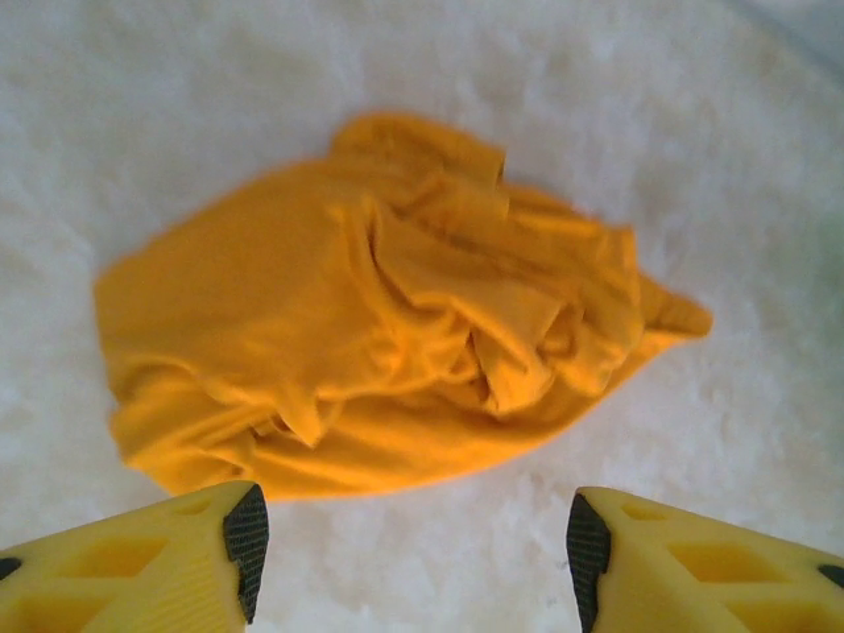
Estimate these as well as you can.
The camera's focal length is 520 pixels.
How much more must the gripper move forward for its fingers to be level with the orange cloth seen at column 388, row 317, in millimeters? 135 mm
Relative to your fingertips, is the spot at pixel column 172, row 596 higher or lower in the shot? lower
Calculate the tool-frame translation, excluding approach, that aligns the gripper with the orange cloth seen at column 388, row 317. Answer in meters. 0.013 m left, 0.026 m down
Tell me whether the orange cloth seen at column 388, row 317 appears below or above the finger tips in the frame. above
